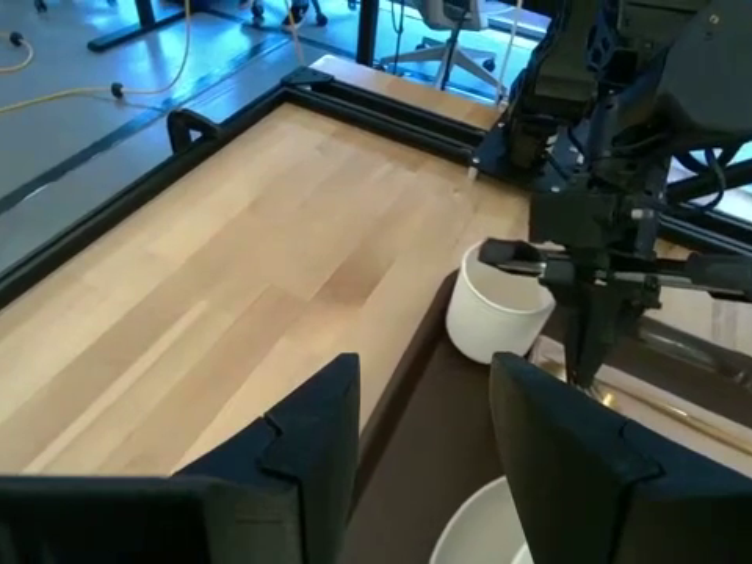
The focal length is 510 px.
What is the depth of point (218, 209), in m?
0.60
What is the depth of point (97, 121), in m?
2.26
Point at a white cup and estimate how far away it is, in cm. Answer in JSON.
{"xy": [508, 318], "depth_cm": 42.1}
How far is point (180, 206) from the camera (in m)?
0.59
